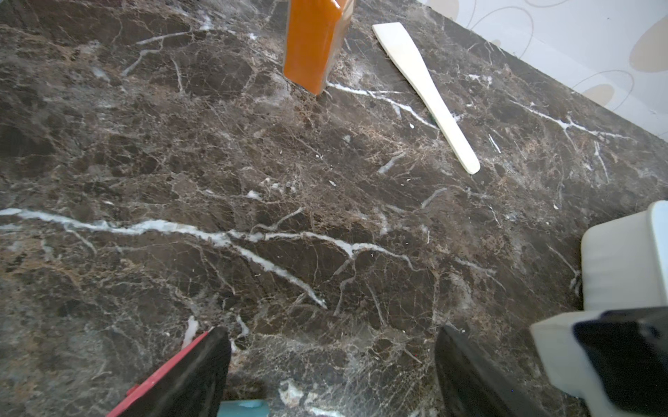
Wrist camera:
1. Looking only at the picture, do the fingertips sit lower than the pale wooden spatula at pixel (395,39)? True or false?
true
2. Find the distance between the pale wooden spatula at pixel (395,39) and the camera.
11.7 in
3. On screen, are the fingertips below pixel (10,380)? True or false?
false
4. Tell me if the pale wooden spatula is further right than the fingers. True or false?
true
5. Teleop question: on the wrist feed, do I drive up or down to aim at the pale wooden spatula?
up
